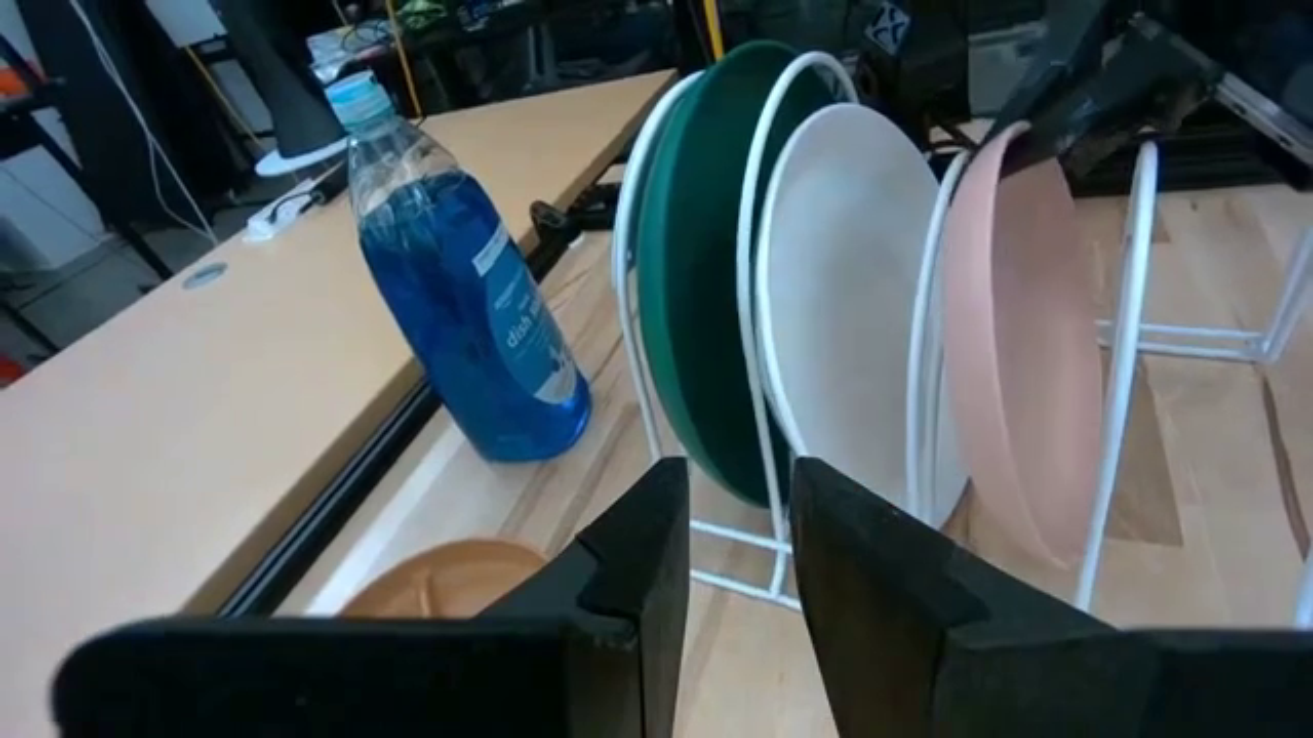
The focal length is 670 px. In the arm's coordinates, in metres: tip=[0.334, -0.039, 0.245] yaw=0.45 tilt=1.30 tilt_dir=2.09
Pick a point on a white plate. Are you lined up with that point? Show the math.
White plate: at (854, 187)
Spot straight below the gripper: below the image
Offset right in the image ≈ 0.076 m
Offset up in the image ≈ 0.249 m
Image right, in the arm's axes = (cos(yaw), sin(yaw)) = (cos(0.45), sin(0.45)) = (0.900, 0.435)
Image up, in the arm's axes = (-sin(yaw), cos(yaw)) = (-0.435, 0.900)
Move = offset right × image right + offset up × image up = 0.076 × (0.900, 0.435) + 0.249 × (-0.435, 0.900) = (-0.040, 0.257) m
Goal = tip + move = (0.334, -0.039) + (-0.040, 0.257) = (0.294, 0.218) m
Distance to move = √((-0.040)² + 0.257²) = 0.260 m
Lined up (within 0.02 m)? 0.260 ≥ 0.02, so no
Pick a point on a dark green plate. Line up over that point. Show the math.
Dark green plate: at (700, 156)
Spot straight below the gripper: below the image
Offset right in the image ≈ 0.004 m
Offset up in the image ≈ 0.211 m
Image right, in the arm's axes = (cos(yaw), sin(yaw)) = (cos(0.45), sin(0.45)) = (0.900, 0.435)
Image up, in the arm's axes = (-sin(yaw), cos(yaw)) = (-0.435, 0.900)
Move = offset right × image right + offset up × image up = 0.004 × (0.900, 0.435) + 0.211 × (-0.435, 0.900) = (-0.088, 0.192) m
Goal = tip + move = (0.334, -0.039) + (-0.088, 0.192) = (0.246, 0.153) m
Distance to move = √((-0.088)² + 0.192²) = 0.211 m
Already lined up (within 0.02 m)? 0.211 ≥ 0.02, so no
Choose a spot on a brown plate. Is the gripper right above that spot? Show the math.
Brown plate: at (458, 577)
Spot straight below the gripper: below the image
Offset right in the image ≈ -0.208 m
Offset up in the image ≈ 0.198 m
Image right, in the arm's axes = (cos(yaw), sin(yaw)) = (cos(0.45), sin(0.45)) = (0.900, 0.435)
Image up, in the arm's axes = (-sin(yaw), cos(yaw)) = (-0.435, 0.900)
Move = offset right × image right + offset up × image up = -0.208 × (0.900, 0.435) + 0.198 × (-0.435, 0.900) = (-0.273, 0.088) m
Goal = tip + move = (0.334, -0.039) + (-0.273, 0.088) = (0.061, 0.049) m
Distance to move = √((-0.273)² + 0.088²) = 0.287 m
Lined up (within 0.02 m)? 0.287 ≥ 0.02, so no
